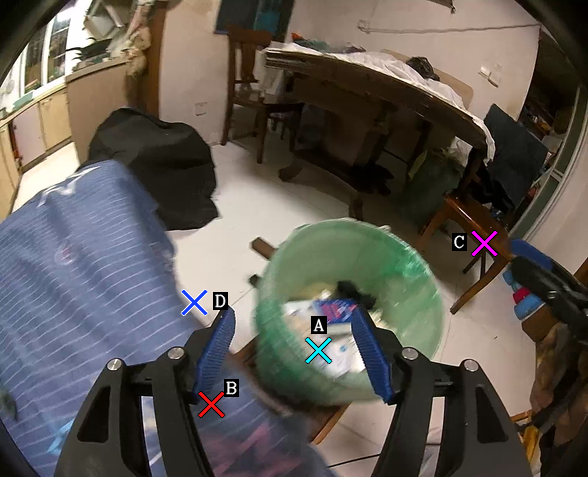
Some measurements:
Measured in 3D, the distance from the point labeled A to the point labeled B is 6.8 inches.
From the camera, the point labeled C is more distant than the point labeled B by 19.7 inches.
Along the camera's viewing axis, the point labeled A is 10.5 inches out.
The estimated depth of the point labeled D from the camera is 27.2 inches.
